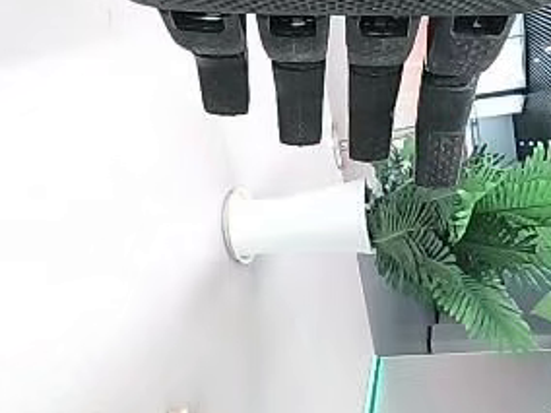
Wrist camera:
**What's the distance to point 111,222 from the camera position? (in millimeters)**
1324 millimeters

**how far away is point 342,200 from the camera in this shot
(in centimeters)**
162.1 centimeters

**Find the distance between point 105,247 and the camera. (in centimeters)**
129.1 centimeters

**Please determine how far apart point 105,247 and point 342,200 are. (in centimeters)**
64.7 centimeters

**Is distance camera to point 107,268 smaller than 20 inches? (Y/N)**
N

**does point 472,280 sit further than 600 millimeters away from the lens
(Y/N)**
Y

